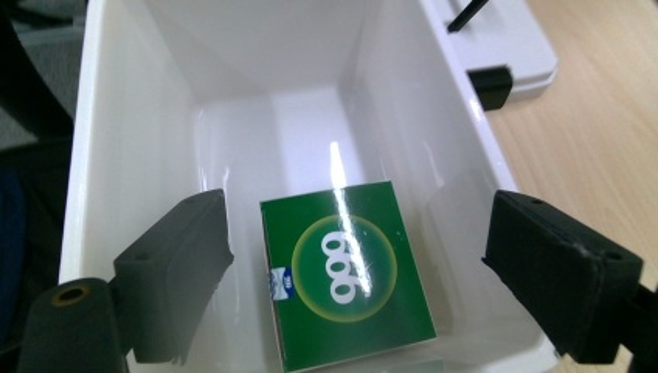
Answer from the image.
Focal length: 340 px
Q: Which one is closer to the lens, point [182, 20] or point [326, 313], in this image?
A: Point [326, 313].
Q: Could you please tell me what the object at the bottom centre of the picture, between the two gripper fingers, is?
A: A green box marked 666 or 999
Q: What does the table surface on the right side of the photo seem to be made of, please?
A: It seems to be made of light-coloured wood or a wood-effect laminate.
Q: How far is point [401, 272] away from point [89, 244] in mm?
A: That's roughly 137 mm.
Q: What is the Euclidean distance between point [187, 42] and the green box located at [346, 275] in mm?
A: Straight line: 192 mm.
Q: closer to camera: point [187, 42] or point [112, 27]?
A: Point [112, 27] is the nearer one.
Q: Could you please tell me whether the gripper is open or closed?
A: It is open.
